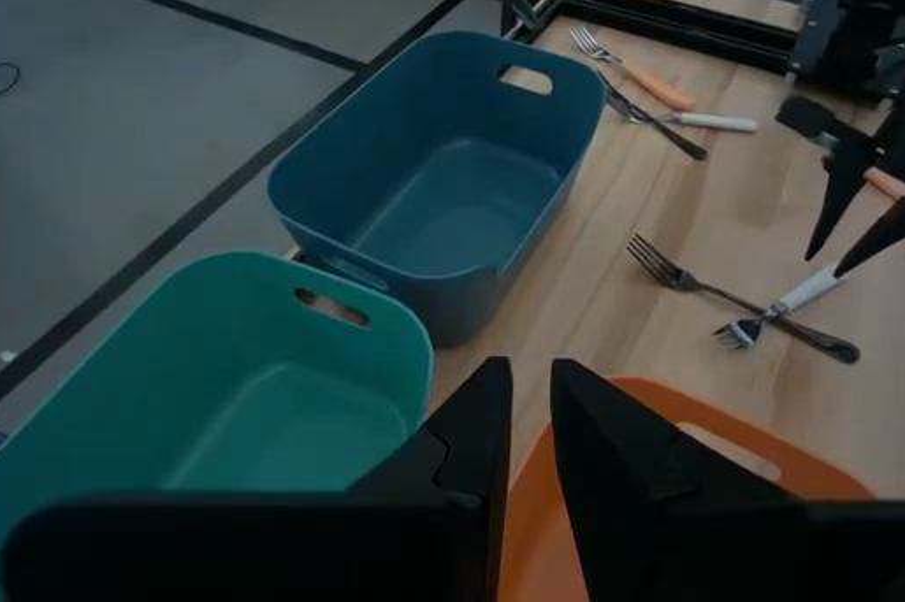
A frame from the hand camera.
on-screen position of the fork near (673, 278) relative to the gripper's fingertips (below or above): above
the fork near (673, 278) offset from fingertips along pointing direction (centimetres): 38.3
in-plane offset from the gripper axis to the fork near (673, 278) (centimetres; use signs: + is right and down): [15.2, 10.5]
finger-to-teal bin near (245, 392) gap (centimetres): 38.0
